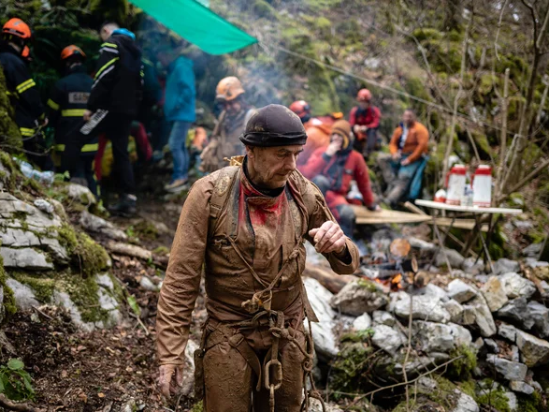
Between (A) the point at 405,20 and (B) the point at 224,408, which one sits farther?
(A) the point at 405,20

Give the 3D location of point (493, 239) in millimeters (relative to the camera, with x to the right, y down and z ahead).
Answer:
(4077, 618, 8296)

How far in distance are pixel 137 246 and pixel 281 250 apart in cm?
383

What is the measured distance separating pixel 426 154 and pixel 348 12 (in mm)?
7378

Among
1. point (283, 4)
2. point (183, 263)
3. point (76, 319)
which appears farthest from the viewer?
point (283, 4)

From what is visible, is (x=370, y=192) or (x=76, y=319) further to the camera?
(x=370, y=192)

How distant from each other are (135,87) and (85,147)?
1156 millimetres

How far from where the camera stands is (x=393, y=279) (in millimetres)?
5899

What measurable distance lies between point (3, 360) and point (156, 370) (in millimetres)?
1323

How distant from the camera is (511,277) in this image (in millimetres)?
6100

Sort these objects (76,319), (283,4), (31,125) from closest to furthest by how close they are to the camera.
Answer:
(76,319)
(31,125)
(283,4)

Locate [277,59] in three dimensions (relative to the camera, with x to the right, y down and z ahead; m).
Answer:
(0.07, -3.98, 12.07)

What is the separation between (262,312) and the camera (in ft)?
7.91

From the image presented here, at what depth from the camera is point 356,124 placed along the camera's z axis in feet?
34.2

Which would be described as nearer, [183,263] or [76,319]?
[183,263]

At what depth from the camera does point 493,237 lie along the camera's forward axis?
8319mm

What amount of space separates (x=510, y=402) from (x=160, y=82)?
778cm

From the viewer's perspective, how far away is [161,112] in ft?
28.9

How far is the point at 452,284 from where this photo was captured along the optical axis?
5.96 meters

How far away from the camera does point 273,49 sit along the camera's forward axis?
12164 millimetres

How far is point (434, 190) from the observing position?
32.2 feet

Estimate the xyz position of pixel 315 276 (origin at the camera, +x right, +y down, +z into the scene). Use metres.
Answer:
(0.56, 0.97, 6.08)

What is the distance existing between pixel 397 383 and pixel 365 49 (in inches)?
481
